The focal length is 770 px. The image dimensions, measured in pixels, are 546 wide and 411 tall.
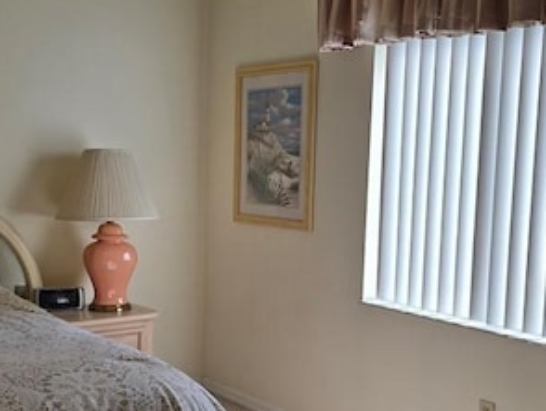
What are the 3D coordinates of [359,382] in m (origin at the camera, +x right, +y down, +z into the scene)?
(0.38, 0.77, 3.31)

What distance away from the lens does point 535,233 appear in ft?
8.61

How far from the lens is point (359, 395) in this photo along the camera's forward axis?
3.31 metres

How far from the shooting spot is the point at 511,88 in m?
2.72

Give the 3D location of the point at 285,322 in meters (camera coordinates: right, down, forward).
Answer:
(0.06, 0.57, 3.72)

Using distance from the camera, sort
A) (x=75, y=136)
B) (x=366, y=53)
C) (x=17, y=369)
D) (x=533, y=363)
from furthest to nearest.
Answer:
(x=75, y=136) → (x=366, y=53) → (x=533, y=363) → (x=17, y=369)

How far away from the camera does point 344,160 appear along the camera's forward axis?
3.38 m

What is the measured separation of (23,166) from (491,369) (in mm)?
2329

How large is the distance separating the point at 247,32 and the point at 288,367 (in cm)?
168

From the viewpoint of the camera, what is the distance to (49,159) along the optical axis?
3.77 m

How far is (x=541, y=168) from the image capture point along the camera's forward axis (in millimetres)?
2605

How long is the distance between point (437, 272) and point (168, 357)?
5.93 ft

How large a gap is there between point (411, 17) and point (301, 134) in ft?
2.92

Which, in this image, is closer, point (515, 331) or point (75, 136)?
point (515, 331)

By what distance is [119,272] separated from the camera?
3.59 m

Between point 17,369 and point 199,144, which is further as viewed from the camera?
point 199,144

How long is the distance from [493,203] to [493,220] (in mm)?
61

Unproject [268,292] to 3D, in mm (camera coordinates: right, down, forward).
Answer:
(-22, 440, 3827)

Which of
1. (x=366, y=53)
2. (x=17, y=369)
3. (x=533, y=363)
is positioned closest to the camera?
(x=17, y=369)

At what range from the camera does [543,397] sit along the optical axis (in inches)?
101

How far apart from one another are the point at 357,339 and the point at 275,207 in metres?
0.80

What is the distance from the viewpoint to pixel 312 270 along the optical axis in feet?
11.7

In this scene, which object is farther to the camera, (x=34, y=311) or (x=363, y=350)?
(x=363, y=350)
